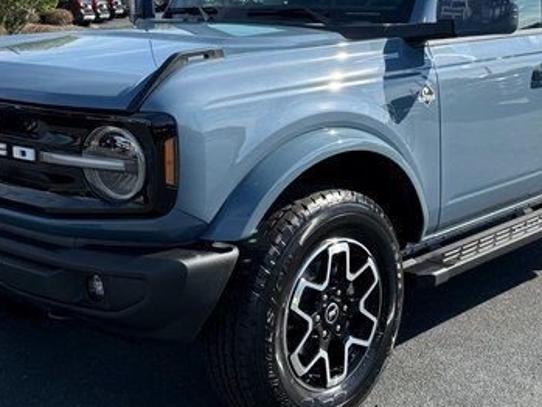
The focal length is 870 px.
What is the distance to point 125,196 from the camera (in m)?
2.80

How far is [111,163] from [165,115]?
0.25 m

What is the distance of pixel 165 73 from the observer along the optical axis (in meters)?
2.75

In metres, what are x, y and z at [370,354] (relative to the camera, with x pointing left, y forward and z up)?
(-0.39, 3.43, -0.59)

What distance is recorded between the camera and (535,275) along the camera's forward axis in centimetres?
503

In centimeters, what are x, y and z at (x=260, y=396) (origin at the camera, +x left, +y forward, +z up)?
(4, 300, -65)

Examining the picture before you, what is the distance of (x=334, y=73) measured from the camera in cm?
318

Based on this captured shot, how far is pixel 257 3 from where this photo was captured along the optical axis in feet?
13.9

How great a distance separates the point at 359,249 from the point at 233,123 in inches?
31.1

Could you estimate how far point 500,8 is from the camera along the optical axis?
3.34 m

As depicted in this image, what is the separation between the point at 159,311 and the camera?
270cm

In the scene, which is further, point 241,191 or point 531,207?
point 531,207

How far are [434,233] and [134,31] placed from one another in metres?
1.61

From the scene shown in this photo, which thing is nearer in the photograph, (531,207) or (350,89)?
(350,89)

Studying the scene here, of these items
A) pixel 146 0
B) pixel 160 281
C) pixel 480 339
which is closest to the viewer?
pixel 160 281

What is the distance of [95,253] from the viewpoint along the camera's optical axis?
277 cm

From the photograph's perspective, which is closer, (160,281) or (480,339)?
(160,281)

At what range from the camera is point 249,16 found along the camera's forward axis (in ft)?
13.7

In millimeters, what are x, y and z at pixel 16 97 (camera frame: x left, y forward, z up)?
(849, 2918, 355)

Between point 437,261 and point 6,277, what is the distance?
1778 millimetres

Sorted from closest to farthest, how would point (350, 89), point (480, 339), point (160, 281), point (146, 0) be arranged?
point (160, 281) → point (350, 89) → point (480, 339) → point (146, 0)

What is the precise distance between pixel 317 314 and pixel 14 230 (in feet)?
3.64

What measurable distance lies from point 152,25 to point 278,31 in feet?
3.13
